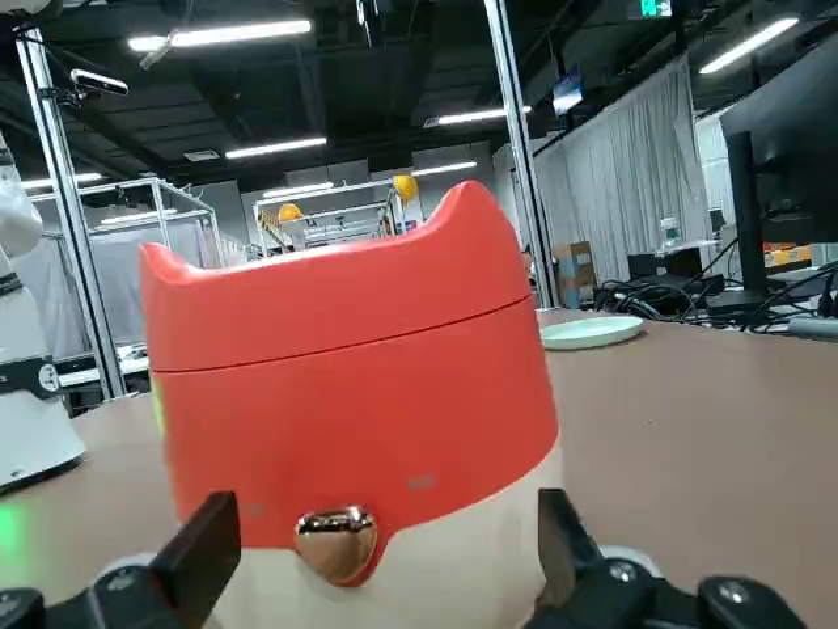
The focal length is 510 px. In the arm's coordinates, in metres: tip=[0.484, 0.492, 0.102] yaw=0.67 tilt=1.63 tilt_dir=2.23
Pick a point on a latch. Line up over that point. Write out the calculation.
Latch: pixel (337, 540)
Where the gripper would land: (392, 494)
Error right in the picture ≈ -0.020 m
Error up in the picture ≈ -0.001 m
Picture right, in the arm's axes = (cos(yaw), sin(yaw)) = (cos(0.67), sin(0.67)) = (0.784, 0.621)
Picture up, in the arm's axes = (-sin(yaw), cos(yaw)) = (-0.621, 0.784)
Move = error right × picture right + error up × picture up = -0.020 × (0.784, 0.621) + (-0.001) × (-0.621, 0.784) = (-0.015, -0.013) m
Target = tip + move = (0.484, 0.492) + (-0.015, -0.013) = (0.469, 0.479) m
Distance to move = √((-0.015)² + (-0.013)²) = 0.01985 m
Lined up before moving (within 0.02 m)? 0.01985 < 0.02, so yes
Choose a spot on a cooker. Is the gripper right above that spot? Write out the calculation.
Cooker: pixel (381, 447)
Where the gripper would land: (392, 494)
Error right in the picture ≈ -0.002 m
Error up in the picture ≈ 0.005 m
Picture right, in the arm's axes = (cos(yaw), sin(yaw)) = (cos(0.67), sin(0.67)) = (0.784, 0.621)
Picture up, in the arm's axes = (-sin(yaw), cos(yaw)) = (-0.621, 0.784)
Move = error right × picture right + error up × picture up = -0.002 × (0.784, 0.621) + 0.005 × (-0.621, 0.784) = (-0.005, 0.003) m
Target = tip + move = (0.484, 0.492) + (-0.005, 0.003) = (0.479, 0.495) m
Distance to move = √((-0.005)² + 0.003²) = 0.006 m
Lined up (within 0.02 m)? 0.006 < 0.02, so yes
